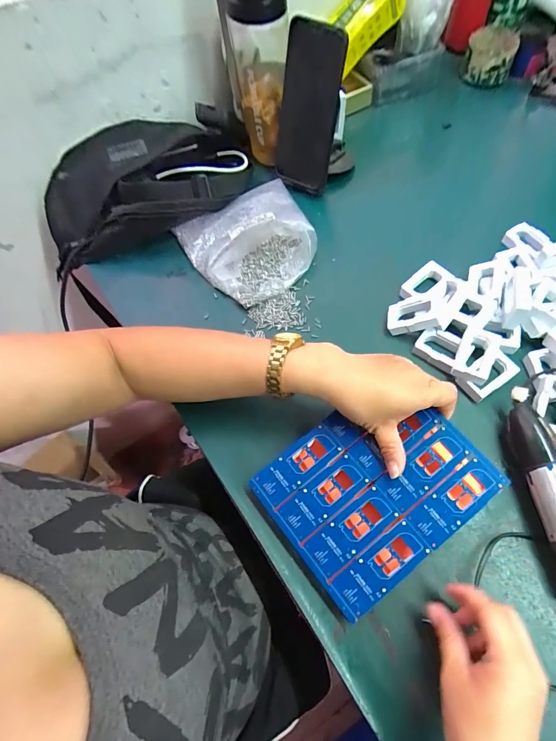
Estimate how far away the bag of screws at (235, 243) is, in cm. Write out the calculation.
Endpoints: (201, 274), (308, 220)
Actual span ≈ 15.6 cm
Apparent span = √((308 − 201)² + (274 − 220)²) = 120 px
Focal length ≈ 350 px
Distance = focal length × actual span / apparent span = 350 × 15.6 / 120 = 45.5 cm
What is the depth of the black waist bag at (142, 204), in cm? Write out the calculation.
Endpoints: (47, 222), (246, 147)
Actual span ≈ 29.1 cm
Apparent span = √((246 − 47)² + (222 − 147)²) = 213 px
Distance = focal length × actual span / apparent span = 350 × 29.1 / 213 = 47.8 cm
